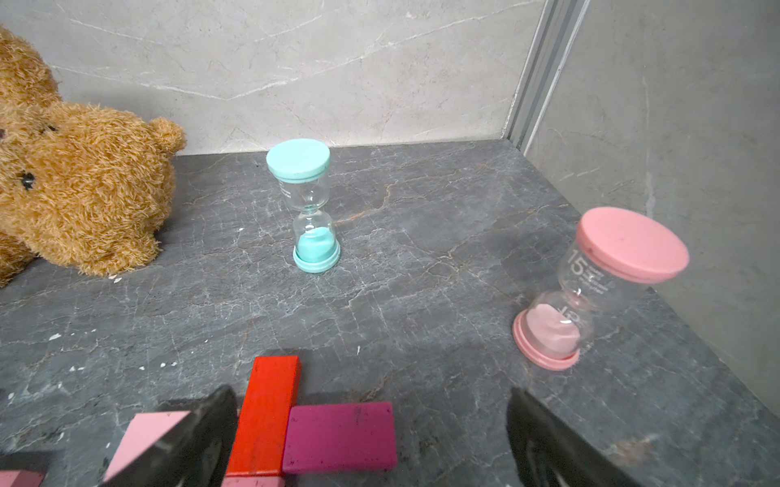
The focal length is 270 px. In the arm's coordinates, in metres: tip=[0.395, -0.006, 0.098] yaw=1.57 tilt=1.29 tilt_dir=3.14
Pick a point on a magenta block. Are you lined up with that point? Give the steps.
Magenta block: at (339, 436)
Where the gripper would land, going straight down: (375, 454)
Error right in the image ≈ -0.019 m
Error up in the image ≈ 0.008 m
Image right, in the arm's axes = (cos(yaw), sin(yaw)) = (cos(1.57), sin(1.57)) = (0.001, 1.000)
Image up, in the arm's axes = (-sin(yaw), cos(yaw)) = (-1.000, 0.001)
Move = error right * image right + error up * image up = -0.019 * (0.001, 1.000) + 0.008 * (-1.000, 0.001) = (-0.008, -0.019) m
Goal = tip + move = (0.395, -0.006) + (-0.008, -0.019) = (0.387, -0.025) m
Length of the move = sqrt((-0.008)^2 + (-0.019)^2) = 0.021 m
Lined up (within 0.02 m)? 0.021 >= 0.02, so no
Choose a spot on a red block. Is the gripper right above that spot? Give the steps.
Red block: at (268, 413)
Where the gripper would land, going straight down: (375, 454)
Error right in the image ≈ -0.062 m
Error up in the image ≈ 0.018 m
Image right, in the arm's axes = (cos(yaw), sin(yaw)) = (cos(1.57), sin(1.57)) = (0.001, 1.000)
Image up, in the arm's axes = (-sin(yaw), cos(yaw)) = (-1.000, 0.001)
Move = error right * image right + error up * image up = -0.062 * (0.001, 1.000) + 0.018 * (-1.000, 0.001) = (-0.018, -0.062) m
Goal = tip + move = (0.395, -0.006) + (-0.018, -0.062) = (0.377, -0.068) m
Length of the move = sqrt((-0.018)^2 + (-0.062)^2) = 0.065 m
Lined up (within 0.02 m)? 0.065 >= 0.02, so no
